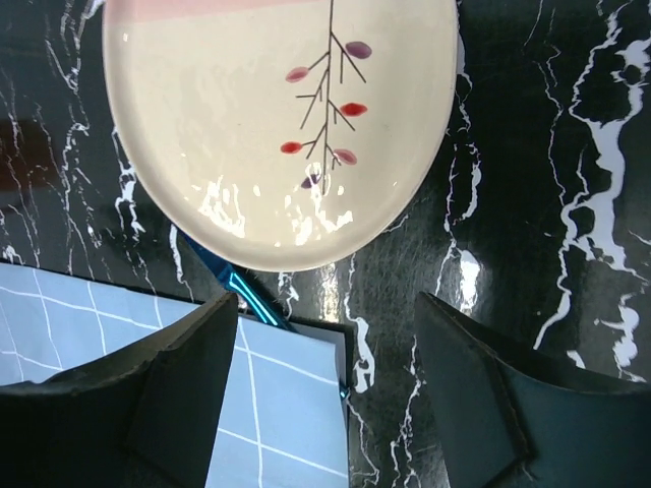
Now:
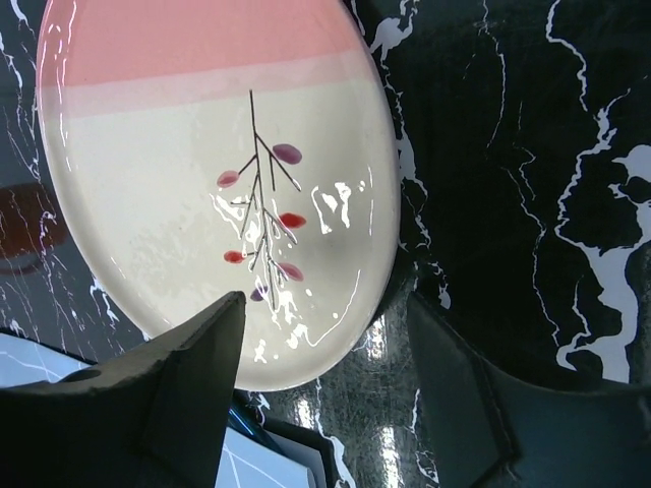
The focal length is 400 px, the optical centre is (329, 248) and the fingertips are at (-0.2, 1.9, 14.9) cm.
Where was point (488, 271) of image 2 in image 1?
[514, 147]
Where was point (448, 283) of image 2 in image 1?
[480, 160]
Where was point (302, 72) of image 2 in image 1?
out of view
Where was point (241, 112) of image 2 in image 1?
[320, 12]
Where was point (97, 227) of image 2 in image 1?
[145, 129]
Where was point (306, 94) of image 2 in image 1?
out of view
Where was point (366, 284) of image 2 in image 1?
[413, 165]
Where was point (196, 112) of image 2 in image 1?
[275, 13]
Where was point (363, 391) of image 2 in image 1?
[394, 268]
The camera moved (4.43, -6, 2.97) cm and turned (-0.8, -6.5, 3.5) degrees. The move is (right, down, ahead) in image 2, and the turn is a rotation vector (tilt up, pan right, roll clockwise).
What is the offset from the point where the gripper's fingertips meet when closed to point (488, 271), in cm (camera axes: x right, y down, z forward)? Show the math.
In image 1: (514, 147)
Lens distortion: small
Corrected for the turn = (514, 147) rotated by (0.8, 6.5, -3.5) degrees = (566, 121)
Shift in y = 121 - 271 = -150 px
Pixels from centre = 121 - 248 = -127 px
Depth = (focal length × move down - pixels from centre × move ahead) / shift = (400 × (-6) - (-127) × 2.97) / (-150) = (-2400 - (-377.19)) / (-150) = -2022.81 / (-150) = 13.5 cm
Right of the camera = (x - centre x) × depth / focal length = (488 - 329) × 13.5 / 400 = 5.4 cm
Down from the camera = (y - centre y) × depth / focal length = (271 - 248) × 13.5 / 400 = 0.8 cm
Offset = (right, down, depth) - fingertips = (5.4, 0.8, 13.5) - (-0.2, 1.9, 14.9) = (5.6, -1.1, -1.4) cm
Between the fingers? no
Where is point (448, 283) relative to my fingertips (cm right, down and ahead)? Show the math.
In image 1: (480, 160)
Lens distortion: small
Corrected for the turn = (480, 160) rotated by (0.8, 6.5, -3.5) degrees = (529, 138)
Shift in y = 138 - 283 = -145 px
Pixels from centre = 138 - 248 = -110 px
Depth = (focal length × move down - pixels from centre × move ahead) / shift = (400 × (-6) - (-110) × 2.97) / (-145) = (-2400 - (-326.7)) / (-145) = -2073.3 / (-145) = 14.3 cm
Right of the camera = (x - centre x) × depth / focal length = (448 - 329) × 14.3 / 400 = 4.3 cm
Down from the camera = (y - centre y) × depth / focal length = (283 - 248) × 14.3 / 400 = 1.3 cm
Offset = (right, down, depth) - fingertips = (4.3, 1.3, 14.3) - (-0.2, 1.9, 14.9) = (4.5, -0.6, -0.6) cm
Between the fingers? maybe
